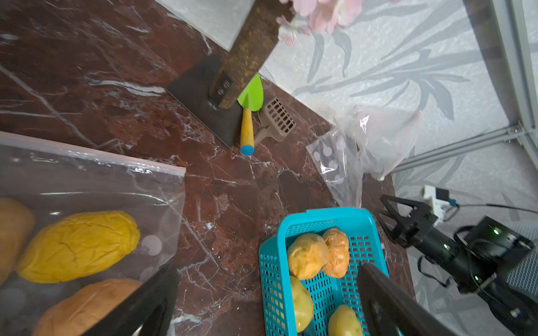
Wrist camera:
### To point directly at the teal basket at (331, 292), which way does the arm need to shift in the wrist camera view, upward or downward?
Down.

